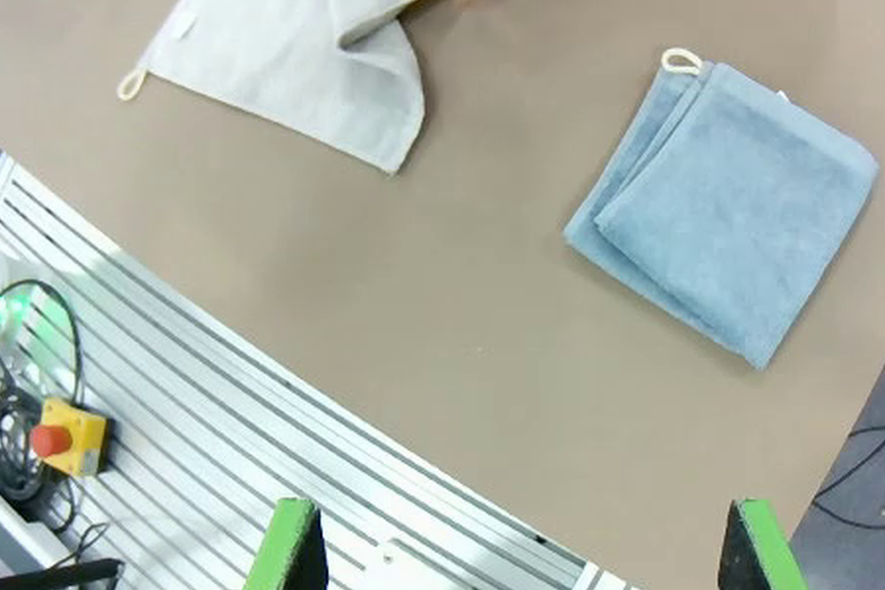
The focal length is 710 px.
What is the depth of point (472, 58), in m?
0.57
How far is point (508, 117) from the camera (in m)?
0.56
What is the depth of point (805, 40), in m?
0.53
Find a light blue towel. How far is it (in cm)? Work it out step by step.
Position in the image: (728, 197)
Endpoints: (622, 142), (825, 266)
Size in the image = sqrt((825 - 622)^2 + (266 - 142)^2) = 238 px
Actual size: about 17.7 cm
Depth = focal length * actual size / size in the image = 710 * 17.7 / 238 = 52.8 cm
